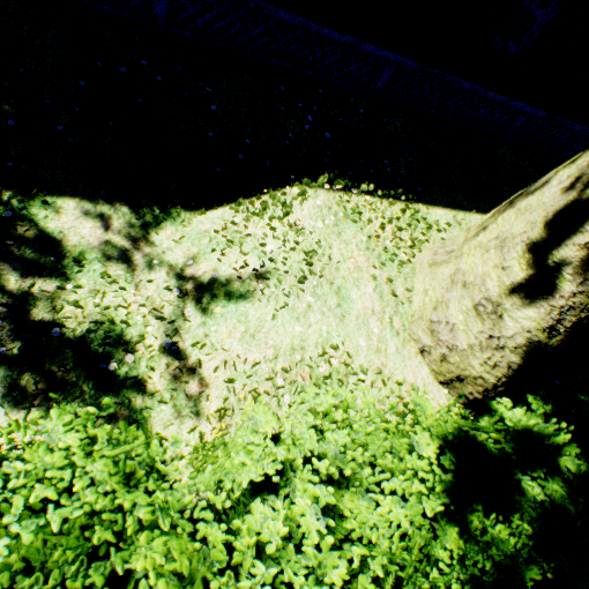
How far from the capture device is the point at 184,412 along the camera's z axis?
370 centimetres

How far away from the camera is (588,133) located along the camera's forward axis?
38.6 feet

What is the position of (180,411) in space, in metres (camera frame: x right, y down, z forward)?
(-1.13, 1.16, 3.69)

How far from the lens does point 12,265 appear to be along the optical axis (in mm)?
3680

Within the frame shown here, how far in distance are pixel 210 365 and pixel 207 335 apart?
34cm

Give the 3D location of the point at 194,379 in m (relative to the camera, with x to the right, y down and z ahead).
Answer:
(-1.05, 0.88, 3.87)

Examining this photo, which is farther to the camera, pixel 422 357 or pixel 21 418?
pixel 422 357

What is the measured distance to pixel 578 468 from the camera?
125 inches

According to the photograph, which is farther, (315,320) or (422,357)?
(422,357)

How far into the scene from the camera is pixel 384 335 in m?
4.66

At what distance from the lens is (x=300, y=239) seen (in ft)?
15.8

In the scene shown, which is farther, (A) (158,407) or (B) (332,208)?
(B) (332,208)

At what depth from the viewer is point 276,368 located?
3.91 meters

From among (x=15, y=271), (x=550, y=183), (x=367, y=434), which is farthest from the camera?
(x=550, y=183)

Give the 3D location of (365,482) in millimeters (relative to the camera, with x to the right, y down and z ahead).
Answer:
(437, 1157, 2335)

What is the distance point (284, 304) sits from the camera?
168 inches

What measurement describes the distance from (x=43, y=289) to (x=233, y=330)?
1.96m

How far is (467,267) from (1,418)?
5137 millimetres

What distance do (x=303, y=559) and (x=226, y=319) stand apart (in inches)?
102

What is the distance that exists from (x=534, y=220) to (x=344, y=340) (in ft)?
8.31

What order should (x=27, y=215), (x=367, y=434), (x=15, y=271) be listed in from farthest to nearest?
(x=27, y=215) > (x=15, y=271) > (x=367, y=434)

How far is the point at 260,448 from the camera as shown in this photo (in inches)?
85.3

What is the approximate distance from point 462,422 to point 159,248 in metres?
3.67
